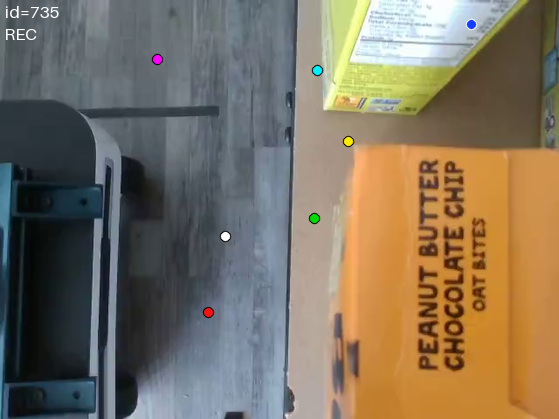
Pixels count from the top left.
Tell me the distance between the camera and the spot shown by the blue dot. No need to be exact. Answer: Depth: 17 centimetres.
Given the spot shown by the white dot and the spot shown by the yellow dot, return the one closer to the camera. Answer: Pretty sure it's the spot shown by the yellow dot.
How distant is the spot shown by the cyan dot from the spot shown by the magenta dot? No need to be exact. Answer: Roughly 83 centimetres.
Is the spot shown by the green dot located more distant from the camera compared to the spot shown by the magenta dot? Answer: no
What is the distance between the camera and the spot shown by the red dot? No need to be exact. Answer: Maybe 98 centimetres.
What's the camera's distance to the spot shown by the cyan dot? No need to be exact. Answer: Its depth is about 28 centimetres.
